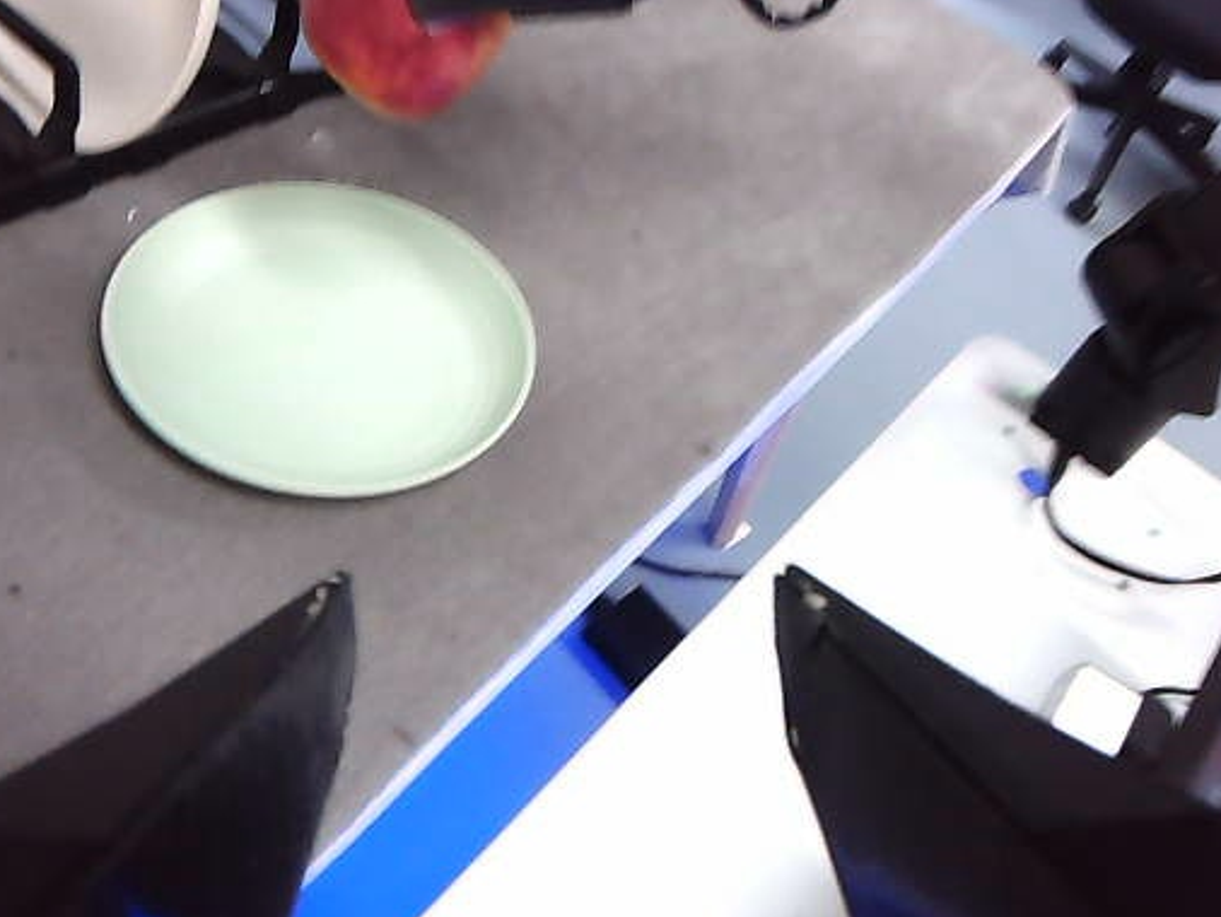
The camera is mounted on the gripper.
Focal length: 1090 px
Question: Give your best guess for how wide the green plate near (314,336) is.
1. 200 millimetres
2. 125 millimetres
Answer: 1

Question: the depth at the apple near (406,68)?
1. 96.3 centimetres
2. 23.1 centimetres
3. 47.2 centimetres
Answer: 3

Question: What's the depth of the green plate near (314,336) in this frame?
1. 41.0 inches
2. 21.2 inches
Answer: 2

